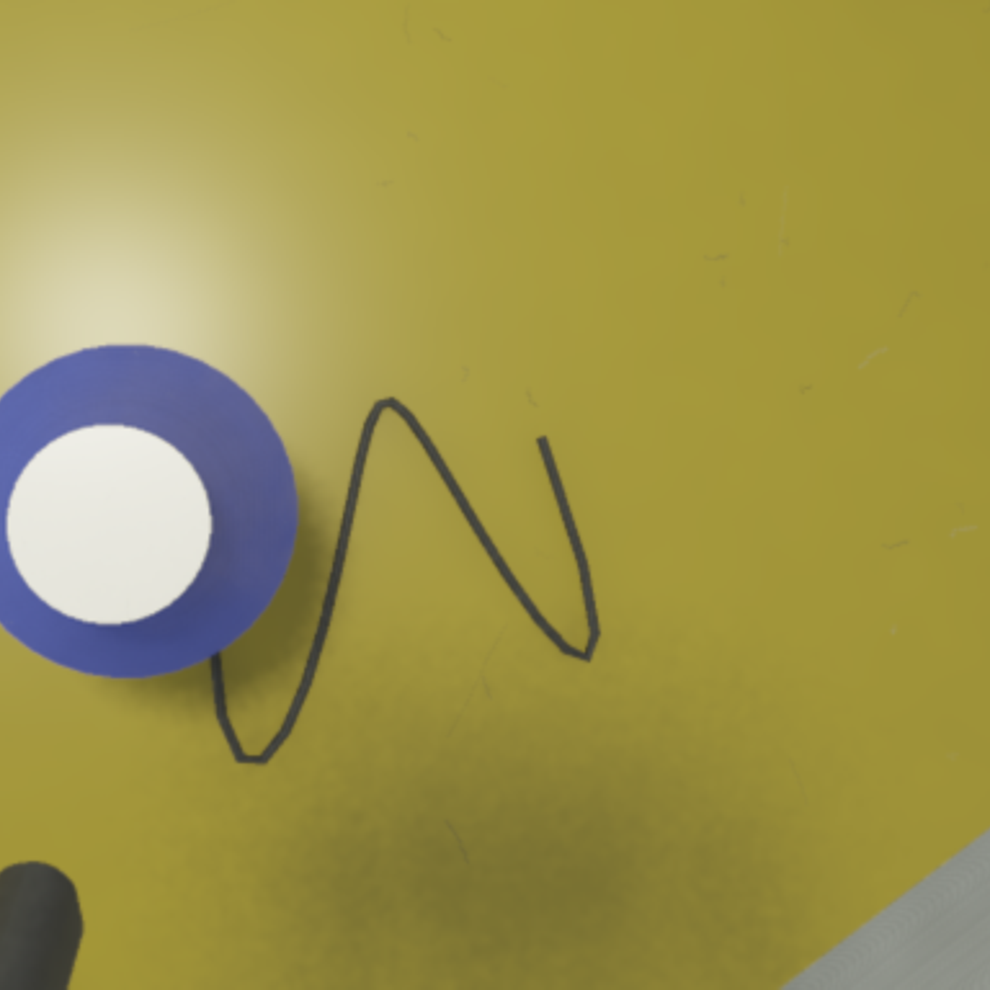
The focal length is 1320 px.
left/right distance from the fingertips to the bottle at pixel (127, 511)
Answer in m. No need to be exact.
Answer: 0.06 meters left
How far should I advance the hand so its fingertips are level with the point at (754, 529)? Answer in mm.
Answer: 258 millimeters
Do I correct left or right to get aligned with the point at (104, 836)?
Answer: left
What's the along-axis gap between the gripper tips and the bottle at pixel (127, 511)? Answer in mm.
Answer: 96 millimeters
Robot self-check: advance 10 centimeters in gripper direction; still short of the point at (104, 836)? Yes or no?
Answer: yes
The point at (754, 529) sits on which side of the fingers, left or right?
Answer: right
